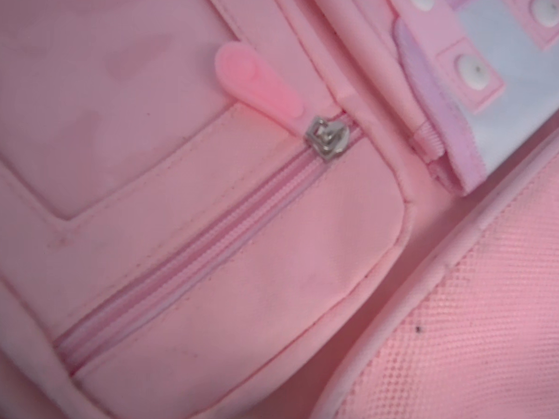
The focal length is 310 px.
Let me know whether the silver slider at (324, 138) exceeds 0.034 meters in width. No.
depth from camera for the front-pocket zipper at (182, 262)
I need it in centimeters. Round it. Approximately 9 centimeters.
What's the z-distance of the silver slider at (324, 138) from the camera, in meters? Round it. Approximately 0.10 meters.
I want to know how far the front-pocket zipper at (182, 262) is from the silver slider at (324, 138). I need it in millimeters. Approximately 57 millimeters.
